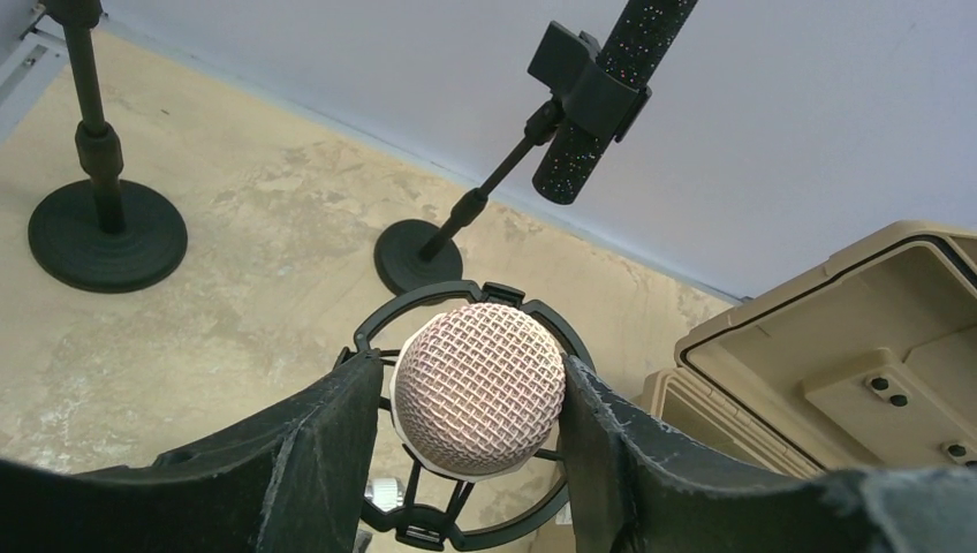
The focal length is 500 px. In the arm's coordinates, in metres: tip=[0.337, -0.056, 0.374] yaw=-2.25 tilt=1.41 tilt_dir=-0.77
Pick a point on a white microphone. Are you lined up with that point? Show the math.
White microphone: pixel (479, 379)
Spot straight below the gripper: (469, 362)
Error right in the picture ~ -0.009 m, ignoring height (the point only appears right of the landing spot because of the viewpoint)
Error up in the picture ~ -0.013 m
Picture right, in the arm's axes = (cos(yaw), sin(yaw)) = (cos(-2.25), sin(-2.25)) = (-0.628, -0.778)
Picture up, in the arm's axes = (-sin(yaw), cos(yaw)) = (0.778, -0.628)
Move = error right * picture right + error up * picture up = -0.009 * (-0.628, -0.778) + (-0.013) * (0.778, -0.628) = (-0.004, 0.015) m
Goal = tip + move = (0.337, -0.056) + (-0.004, 0.015) = (0.333, -0.041) m
Distance to move = sqrt((-0.004)**2 + 0.015**2) = 0.016 m
Lined up (within 0.02 m)? 0.016 < 0.02, so yes
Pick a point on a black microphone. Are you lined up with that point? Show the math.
Black microphone: pixel (649, 23)
Spot straight below the gripper: (469, 362)
Error right in the picture ~ 0.110 m
Error up in the picture ~ 0.242 m
Picture right, in the arm's axes = (cos(yaw), sin(yaw)) = (cos(-2.25), sin(-2.25)) = (-0.628, -0.778)
Picture up, in the arm's axes = (-sin(yaw), cos(yaw)) = (0.778, -0.628)
Move = error right * picture right + error up * picture up = 0.110 * (-0.628, -0.778) + 0.242 * (0.778, -0.628) = (0.119, -0.238) m
Goal = tip + move = (0.337, -0.056) + (0.119, -0.238) = (0.456, -0.294) m
Distance to move = sqrt(0.119**2 + (-0.238)**2) = 0.266 m
Lined up (within 0.02 m)? 0.266 >= 0.02, so no
